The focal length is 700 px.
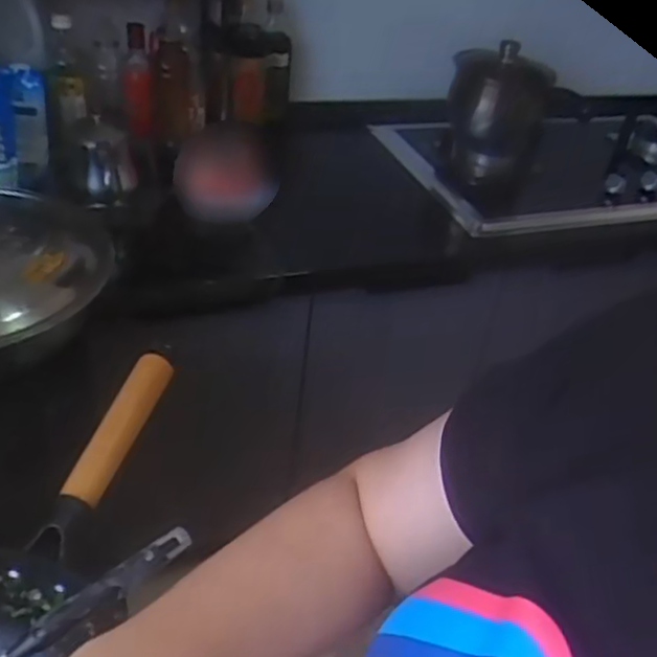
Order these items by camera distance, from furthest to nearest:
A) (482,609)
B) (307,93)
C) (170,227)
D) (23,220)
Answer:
(307,93)
(170,227)
(23,220)
(482,609)

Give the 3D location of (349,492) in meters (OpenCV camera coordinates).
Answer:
(0.012, 0.091, 0.389)

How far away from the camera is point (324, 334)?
1132 mm

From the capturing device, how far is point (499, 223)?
1.224m

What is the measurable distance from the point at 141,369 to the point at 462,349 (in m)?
0.725

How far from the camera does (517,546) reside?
1021 mm

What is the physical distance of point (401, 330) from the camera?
116.8 centimetres

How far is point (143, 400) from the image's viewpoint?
1.984 feet

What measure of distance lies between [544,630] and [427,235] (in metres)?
1.268

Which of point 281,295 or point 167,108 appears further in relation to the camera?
point 167,108

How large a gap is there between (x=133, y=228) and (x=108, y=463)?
0.546 m

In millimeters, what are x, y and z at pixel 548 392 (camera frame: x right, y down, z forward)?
(389, 114, 1242)

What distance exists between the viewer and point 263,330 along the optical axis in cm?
108.1

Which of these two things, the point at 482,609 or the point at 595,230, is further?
the point at 595,230

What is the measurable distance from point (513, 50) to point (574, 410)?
66.8 cm

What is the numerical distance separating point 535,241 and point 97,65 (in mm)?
777

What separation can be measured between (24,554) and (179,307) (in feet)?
1.602

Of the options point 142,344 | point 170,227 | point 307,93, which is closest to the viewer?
point 142,344

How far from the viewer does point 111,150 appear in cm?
100.4

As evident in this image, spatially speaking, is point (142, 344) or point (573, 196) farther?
point (573, 196)

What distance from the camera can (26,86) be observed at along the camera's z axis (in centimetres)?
98.1

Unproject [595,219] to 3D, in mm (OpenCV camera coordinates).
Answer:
(492, -201, 1292)

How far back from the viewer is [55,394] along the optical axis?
31.34 inches
